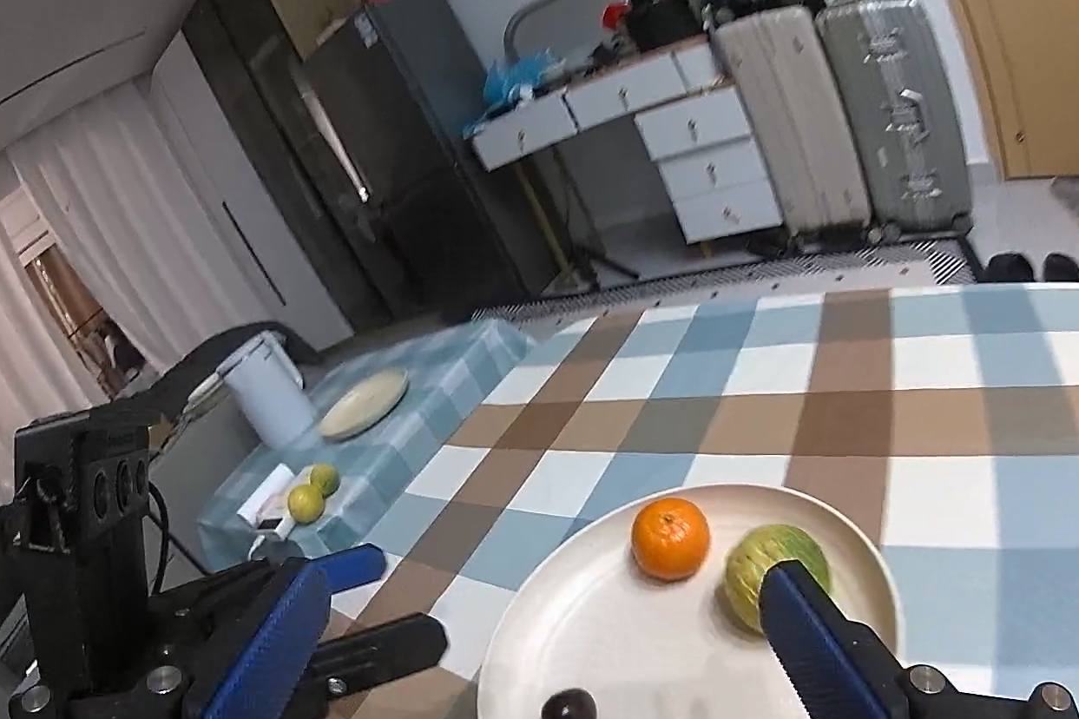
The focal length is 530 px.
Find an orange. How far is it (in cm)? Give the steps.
Location: (672, 538)
Opposite edges: (671, 498), (671, 581)
Size in pixels = 581 - 498 = 83 px
Actual size ~ 4.4 cm
Depth = focal length * actual size / size in pixels = 530 * 4.4 / 83 = 28.1 cm
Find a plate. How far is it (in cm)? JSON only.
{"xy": [378, 393], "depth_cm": 98.0}
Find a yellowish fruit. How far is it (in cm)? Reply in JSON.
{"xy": [305, 499], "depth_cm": 71.7}
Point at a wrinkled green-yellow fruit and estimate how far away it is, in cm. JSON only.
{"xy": [763, 546], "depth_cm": 21.2}
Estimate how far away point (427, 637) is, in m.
0.153
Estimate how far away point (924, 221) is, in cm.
125.0
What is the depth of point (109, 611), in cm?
12.7
